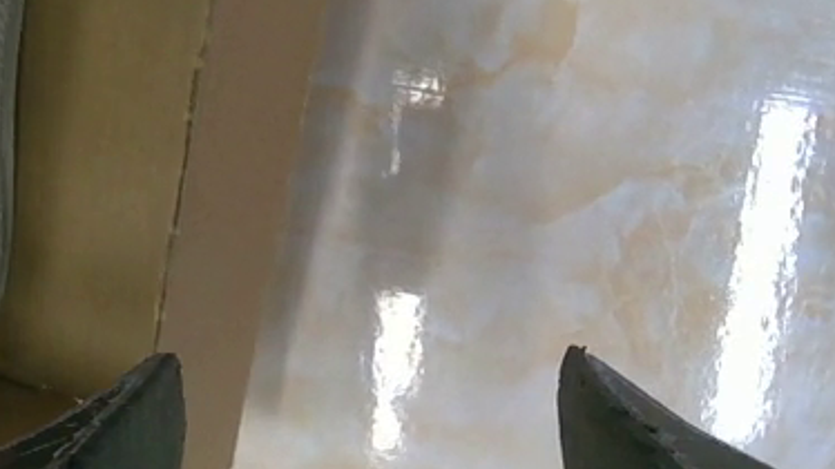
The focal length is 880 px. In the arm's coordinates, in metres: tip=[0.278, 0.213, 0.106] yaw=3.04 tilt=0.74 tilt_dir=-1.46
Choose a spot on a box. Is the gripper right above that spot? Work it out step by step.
Box: pixel (137, 135)
Going straight down, the gripper lands at: (441, 277)
Offset right in the image ≈ -0.059 m
Offset up in the image ≈ 0.038 m
Image right, in the arm's axes = (cos(yaw), sin(yaw)) = (cos(3.04), sin(3.04)) = (-0.995, 0.101)
Image up, in the arm's axes = (-sin(yaw), cos(yaw)) = (-0.101, -0.995)
Move = offset right × image right + offset up × image up = -0.059 × (-0.995, 0.101) + 0.038 × (-0.101, -0.995) = (0.055, -0.044) m
Goal = tip + move = (0.278, 0.213) + (0.055, -0.044) = (0.333, 0.169) m
Distance to move = √(0.055² + (-0.044)²) = 0.070 m
Lined up (within 0.02 m)? 0.070 ≥ 0.02, so no
